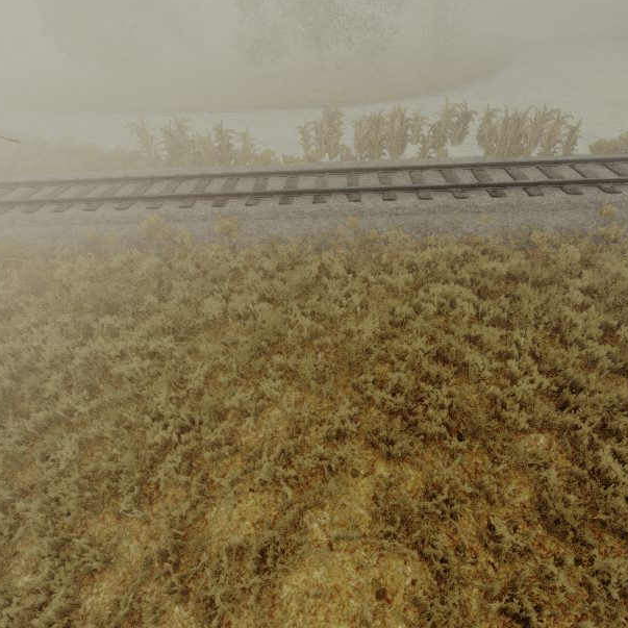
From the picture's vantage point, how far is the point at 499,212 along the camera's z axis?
8.75 m

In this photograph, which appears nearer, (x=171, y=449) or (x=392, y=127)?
(x=171, y=449)

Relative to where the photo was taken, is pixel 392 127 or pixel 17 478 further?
pixel 392 127

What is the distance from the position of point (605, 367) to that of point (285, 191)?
8.43 metres

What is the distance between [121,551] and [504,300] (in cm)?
742

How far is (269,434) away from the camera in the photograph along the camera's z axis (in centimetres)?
530

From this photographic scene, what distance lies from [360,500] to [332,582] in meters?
0.96

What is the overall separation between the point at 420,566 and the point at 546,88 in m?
28.8

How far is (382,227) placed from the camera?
8.61m

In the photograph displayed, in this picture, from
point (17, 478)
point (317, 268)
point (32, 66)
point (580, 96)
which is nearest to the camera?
point (17, 478)

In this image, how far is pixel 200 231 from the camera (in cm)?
910

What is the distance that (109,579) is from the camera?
13.5 feet

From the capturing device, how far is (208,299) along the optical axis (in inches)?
280

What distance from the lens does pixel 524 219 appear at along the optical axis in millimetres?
8436

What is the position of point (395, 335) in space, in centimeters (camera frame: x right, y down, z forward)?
(161, 43, 653)

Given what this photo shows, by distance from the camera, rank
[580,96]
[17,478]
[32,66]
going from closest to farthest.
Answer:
[17,478] < [580,96] < [32,66]

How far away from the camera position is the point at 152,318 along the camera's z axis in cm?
656

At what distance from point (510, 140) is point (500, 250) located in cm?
701

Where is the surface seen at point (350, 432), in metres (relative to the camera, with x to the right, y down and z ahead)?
(0.55, 1.78, 5.00)

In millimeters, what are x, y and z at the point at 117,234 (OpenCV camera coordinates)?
(-5425, -2193, 9303)

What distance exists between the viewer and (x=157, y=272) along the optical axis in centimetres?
818

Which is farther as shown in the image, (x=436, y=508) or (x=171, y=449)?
(x=171, y=449)
